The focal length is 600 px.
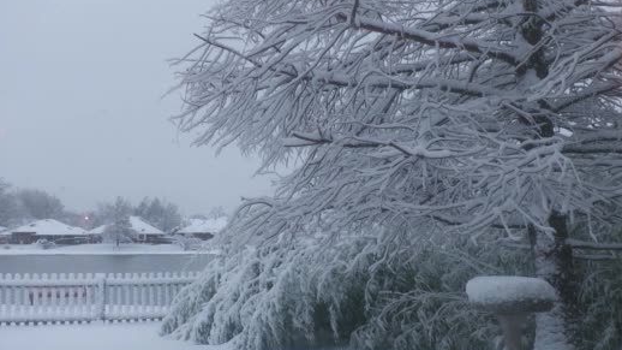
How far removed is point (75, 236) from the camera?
63659 millimetres

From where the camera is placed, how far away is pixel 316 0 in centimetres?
551

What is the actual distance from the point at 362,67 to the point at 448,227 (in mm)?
1693

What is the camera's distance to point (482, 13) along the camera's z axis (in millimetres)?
5687

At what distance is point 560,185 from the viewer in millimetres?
4354

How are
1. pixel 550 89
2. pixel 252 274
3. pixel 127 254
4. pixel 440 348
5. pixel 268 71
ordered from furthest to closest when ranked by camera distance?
1. pixel 127 254
2. pixel 252 274
3. pixel 440 348
4. pixel 268 71
5. pixel 550 89

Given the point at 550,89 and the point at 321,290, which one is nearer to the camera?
the point at 550,89

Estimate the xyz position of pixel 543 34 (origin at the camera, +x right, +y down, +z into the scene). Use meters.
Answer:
(2.25, -1.36, 5.82)

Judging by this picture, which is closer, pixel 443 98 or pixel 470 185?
pixel 470 185

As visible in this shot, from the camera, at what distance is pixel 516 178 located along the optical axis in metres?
3.99

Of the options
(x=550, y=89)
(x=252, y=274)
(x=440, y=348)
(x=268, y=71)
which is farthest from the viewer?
(x=252, y=274)

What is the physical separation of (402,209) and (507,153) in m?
0.91

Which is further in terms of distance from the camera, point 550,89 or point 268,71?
point 268,71

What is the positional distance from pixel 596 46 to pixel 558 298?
242cm

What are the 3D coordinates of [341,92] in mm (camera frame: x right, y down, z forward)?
(297, -803, 5788)

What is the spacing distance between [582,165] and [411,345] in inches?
112

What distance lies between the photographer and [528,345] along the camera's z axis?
19.7ft

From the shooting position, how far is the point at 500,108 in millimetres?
5292

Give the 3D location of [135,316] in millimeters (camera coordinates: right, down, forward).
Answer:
(-3397, 2737, 11458)

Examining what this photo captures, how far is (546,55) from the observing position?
5.83 meters

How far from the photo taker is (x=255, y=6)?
5.84m

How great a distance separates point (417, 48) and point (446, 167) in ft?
6.42

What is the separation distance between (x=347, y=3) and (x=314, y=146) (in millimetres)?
1211
